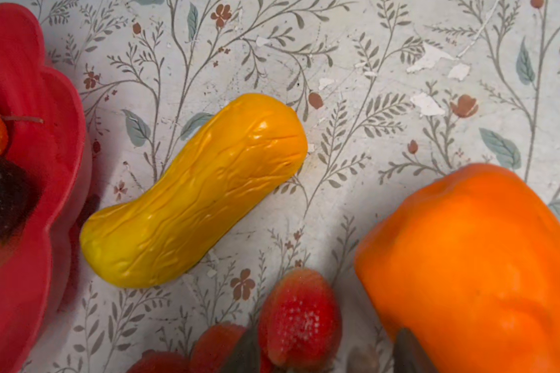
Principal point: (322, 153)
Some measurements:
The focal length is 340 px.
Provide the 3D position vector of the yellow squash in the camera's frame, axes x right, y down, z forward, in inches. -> (-3.1, 1.3, 5.9)
